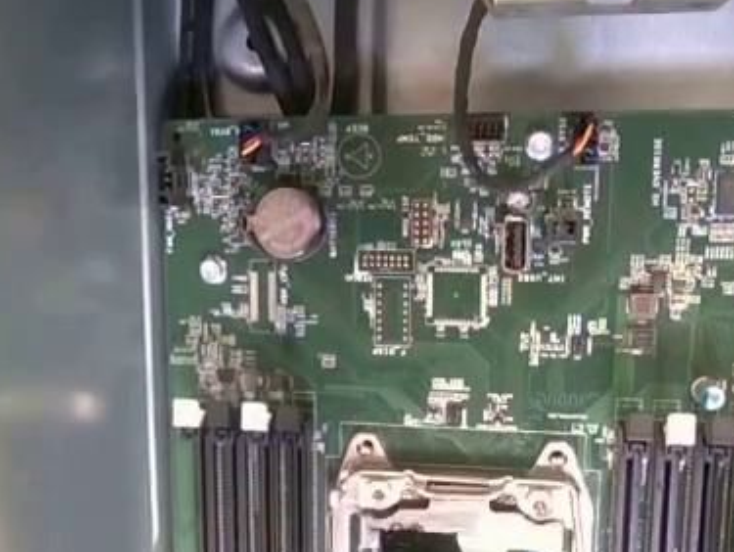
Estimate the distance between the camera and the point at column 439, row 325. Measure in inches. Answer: 8.7in
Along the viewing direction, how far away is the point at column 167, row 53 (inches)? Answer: 9.3in
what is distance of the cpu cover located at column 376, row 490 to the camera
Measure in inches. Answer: 8.8in
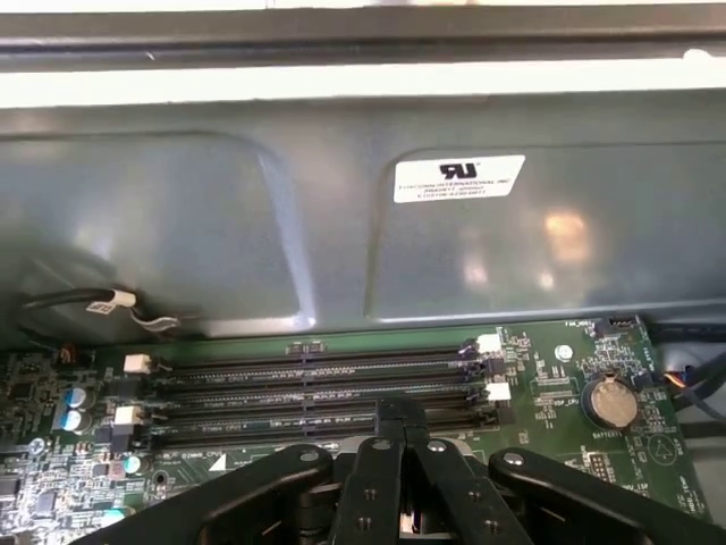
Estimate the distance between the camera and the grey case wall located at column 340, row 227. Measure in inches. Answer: 4.9in
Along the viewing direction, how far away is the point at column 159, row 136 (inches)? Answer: 3.6in
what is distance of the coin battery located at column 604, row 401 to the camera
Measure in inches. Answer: 7.5in
